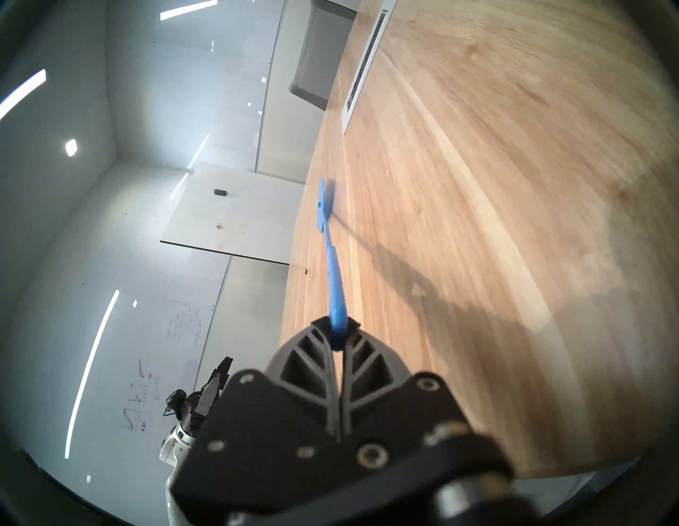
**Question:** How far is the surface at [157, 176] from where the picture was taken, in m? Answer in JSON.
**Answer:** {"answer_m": 2.87}

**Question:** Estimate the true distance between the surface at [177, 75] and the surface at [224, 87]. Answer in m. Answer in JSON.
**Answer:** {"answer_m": 0.51}

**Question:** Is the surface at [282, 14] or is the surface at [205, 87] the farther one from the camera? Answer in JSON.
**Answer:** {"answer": "surface at [205, 87]"}

